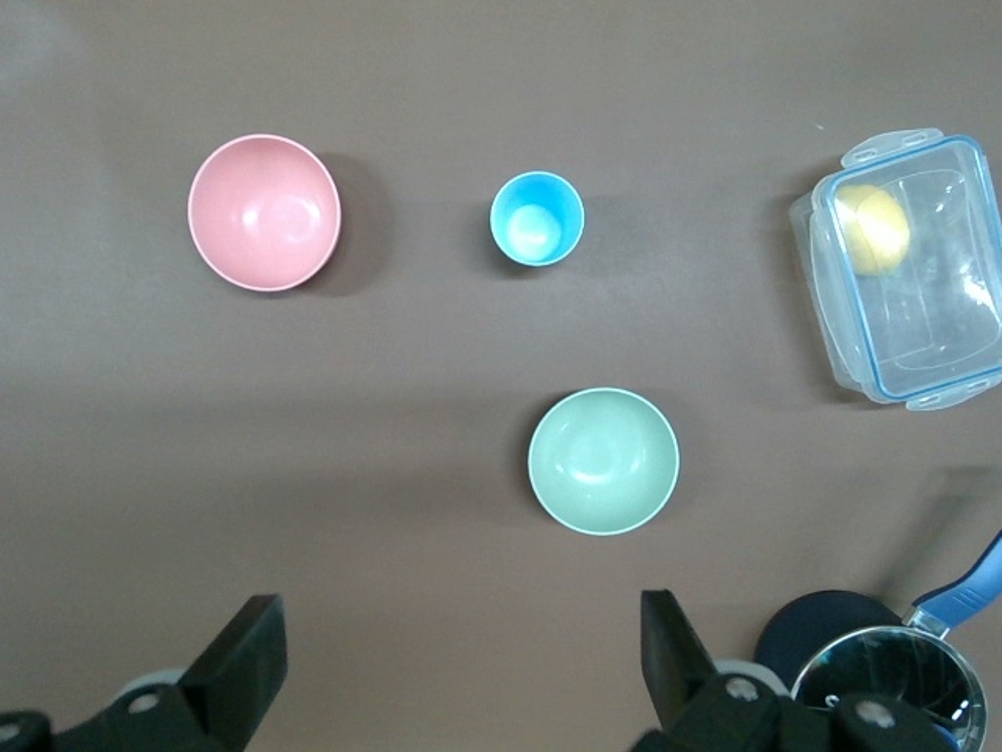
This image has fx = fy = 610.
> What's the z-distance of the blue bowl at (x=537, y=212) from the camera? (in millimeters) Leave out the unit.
572
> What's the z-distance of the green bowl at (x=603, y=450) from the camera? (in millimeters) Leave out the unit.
591
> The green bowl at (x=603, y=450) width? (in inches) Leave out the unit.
5.5
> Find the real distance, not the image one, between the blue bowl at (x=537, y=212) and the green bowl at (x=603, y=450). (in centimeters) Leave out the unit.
23.7
